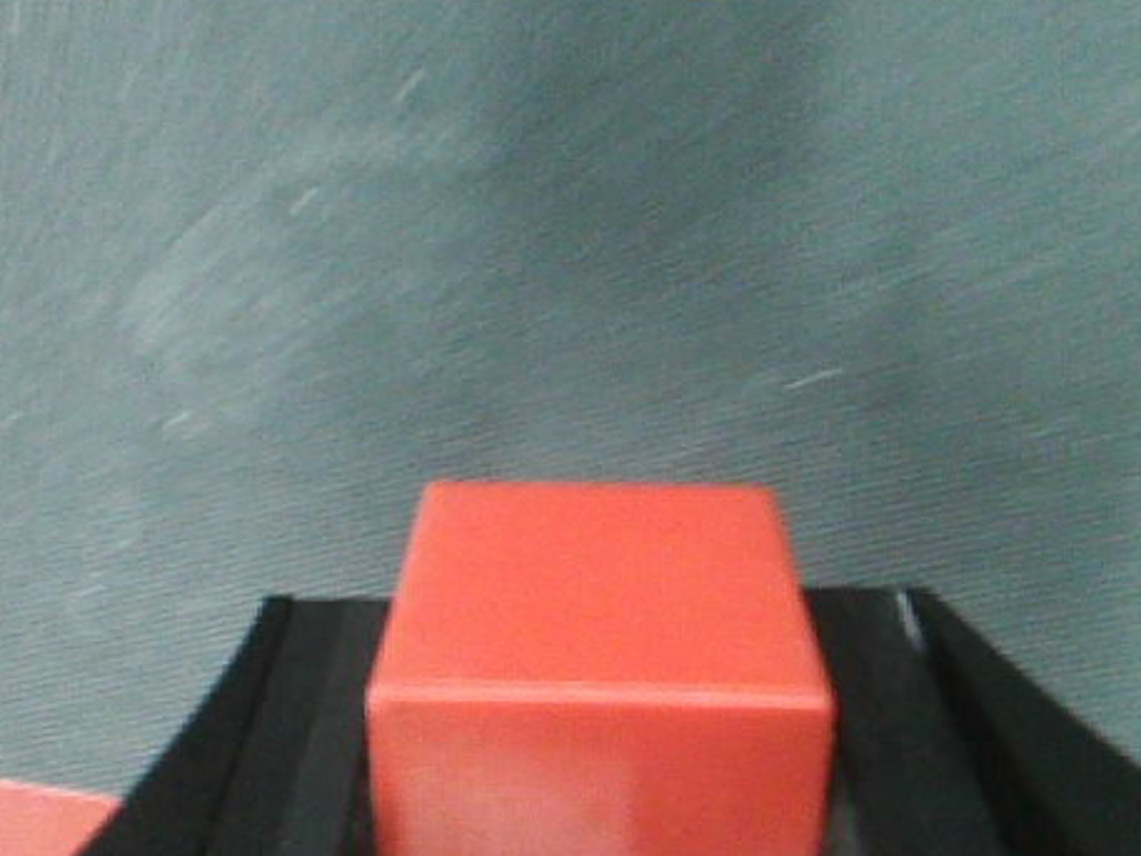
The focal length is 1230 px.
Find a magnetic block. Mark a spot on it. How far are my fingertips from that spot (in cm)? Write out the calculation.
Where the fingertips would meet: at (584, 647), depth ≈ 12.0 cm
Magnetic block: at (600, 700), depth ≈ 8.5 cm
Ahead = object depth − fingertip depth = 8.5 − 12.0 = -3.5 cm
Right of the fingertips ≈ 0.1 cm
Down from the fingertips ≈ -0.5 cm
Straight-line distance = √(ahead² + right² + down²) = √((-3.5)² + 0.1² + (-0.5)²) = 3.5 cm
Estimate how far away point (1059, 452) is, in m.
0.204
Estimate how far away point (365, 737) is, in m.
0.097
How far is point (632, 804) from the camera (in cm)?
9.0
